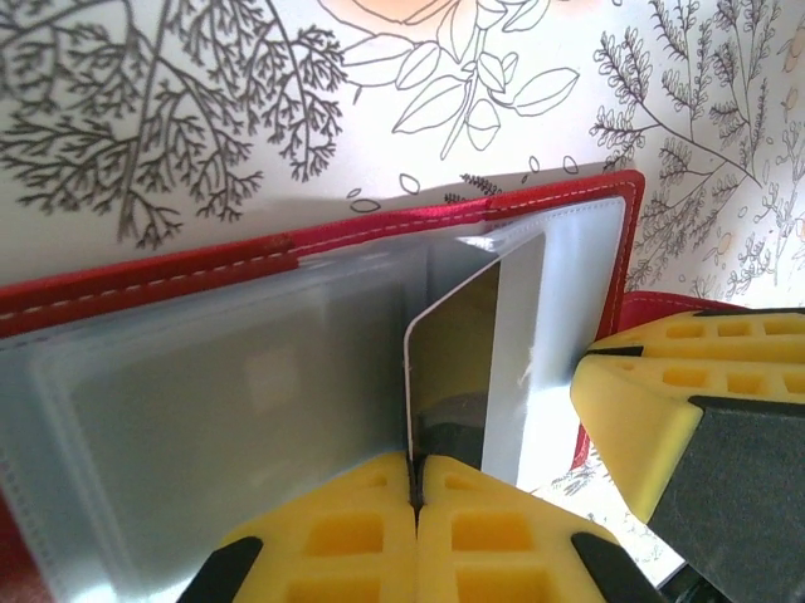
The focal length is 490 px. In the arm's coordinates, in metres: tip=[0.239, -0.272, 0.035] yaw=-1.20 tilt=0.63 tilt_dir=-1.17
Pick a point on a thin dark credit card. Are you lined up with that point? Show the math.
Thin dark credit card: pixel (460, 364)
Where the gripper would land if it went straight down: (381, 446)
Gap right in the image ≈ 0.017 m
Gap up in the image ≈ 0.017 m
Image right, in the arm's axes = (cos(yaw), sin(yaw)) = (cos(-1.20), sin(-1.20)) = (0.362, -0.932)
Image up, in the arm's axes = (-sin(yaw), cos(yaw)) = (0.932, 0.362)
Move = gap right * image right + gap up * image up = 0.017 * (0.362, -0.932) + 0.017 * (0.932, 0.362) = (0.022, -0.010) m
Target = tip + move = (0.239, -0.272) + (0.022, -0.010) = (0.261, -0.282) m
Length of the move = sqrt(0.022^2 + (-0.010)^2) = 0.024 m
Lined up (within 0.02 m)? 0.024 >= 0.02, so no
